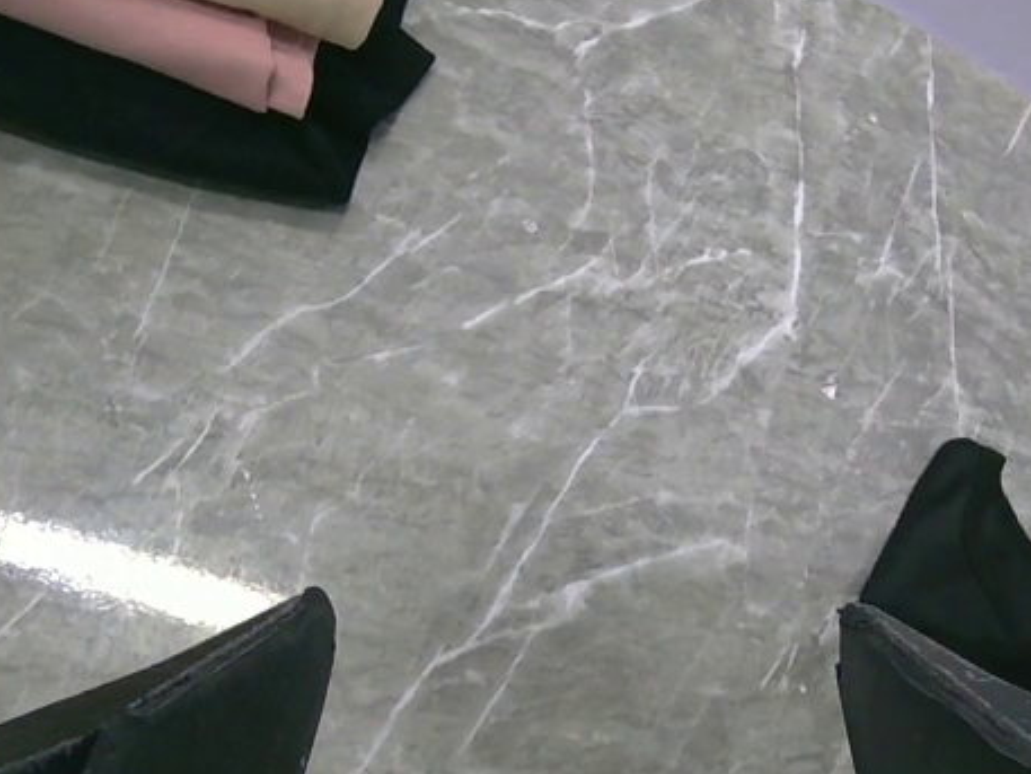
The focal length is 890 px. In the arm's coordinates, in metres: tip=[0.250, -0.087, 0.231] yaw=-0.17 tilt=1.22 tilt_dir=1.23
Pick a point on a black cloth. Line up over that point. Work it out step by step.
Black cloth: pixel (86, 102)
Spot straight below the gripper: (366, 714)
Offset right in the picture ≈ -0.129 m
Offset up in the picture ≈ 0.214 m
Picture right, in the arm's axes = (cos(yaw), sin(yaw)) = (cos(-0.17), sin(-0.17)) = (0.986, -0.169)
Picture up, in the arm's axes = (-sin(yaw), cos(yaw)) = (0.169, 0.986)
Move = offset right × picture right + offset up × picture up = -0.129 × (0.986, -0.169) + 0.214 × (0.169, 0.986) = (-0.091, 0.233) m
Goal = tip + move = (0.250, -0.087) + (-0.091, 0.233) = (0.159, 0.146) m
Distance to move = √((-0.091)² + 0.233²) = 0.250 m
Lined up already (within 0.02 m)? 0.250 ≥ 0.02, so no
